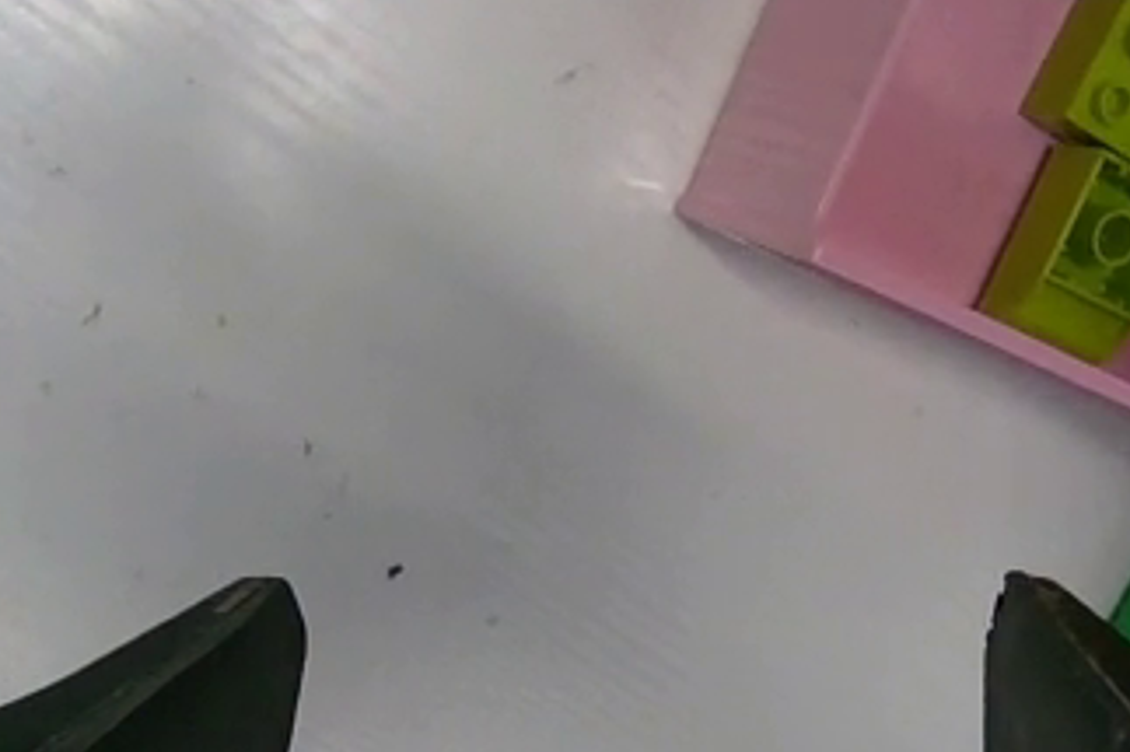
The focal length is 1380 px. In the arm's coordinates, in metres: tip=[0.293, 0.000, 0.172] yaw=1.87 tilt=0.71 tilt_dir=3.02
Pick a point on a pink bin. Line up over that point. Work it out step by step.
Pink bin: pixel (872, 71)
Where the gripper would land: (365, 366)
Error right in the picture ~ 0.082 m
Error up in the picture ~ 0.062 m
Picture right, in the arm's axes = (cos(yaw), sin(yaw)) = (cos(1.87), sin(1.87)) = (-0.295, 0.956)
Picture up, in the arm's axes = (-sin(yaw), cos(yaw)) = (-0.956, -0.295)
Move = error right * picture right + error up * picture up = 0.082 * (-0.295, 0.956) + 0.062 * (-0.956, -0.295) = (-0.083, 0.060) m
New position = tip + move = (0.293, 0.000) + (-0.083, 0.060) = (0.210, 0.060) m
Distance to move = sqrt((-0.083)**2 + 0.060**2) = 0.102 m
Lined up before the move (within 0.02 m)? 0.102 >= 0.02, so no
